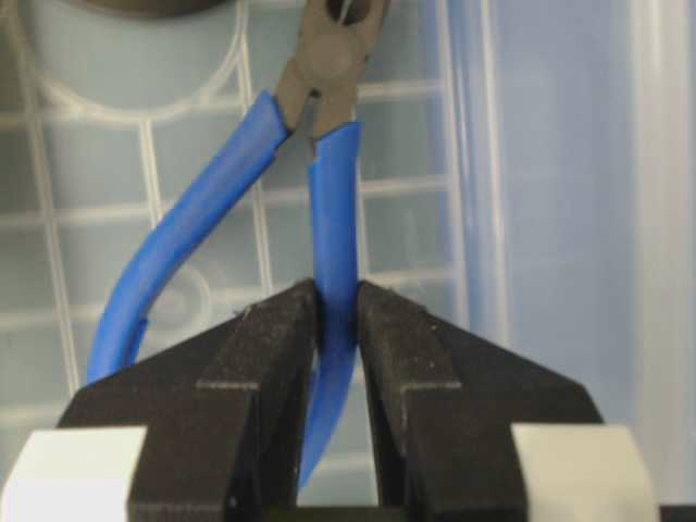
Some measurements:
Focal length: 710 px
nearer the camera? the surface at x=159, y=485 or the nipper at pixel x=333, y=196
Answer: the surface at x=159, y=485
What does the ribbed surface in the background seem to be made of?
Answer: It looks like translucent plastic.
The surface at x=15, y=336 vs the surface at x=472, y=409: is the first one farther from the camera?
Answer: yes
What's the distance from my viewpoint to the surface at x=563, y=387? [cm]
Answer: 8.8 cm
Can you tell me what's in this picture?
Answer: A dark two-fingered gripper is closed around one handle of a blue-handled hand tool, above a plastic surface with a raised grid of ribs.
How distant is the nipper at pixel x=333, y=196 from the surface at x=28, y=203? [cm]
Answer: 8.4 cm
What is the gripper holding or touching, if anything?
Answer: One blue handle of a plier-like tool
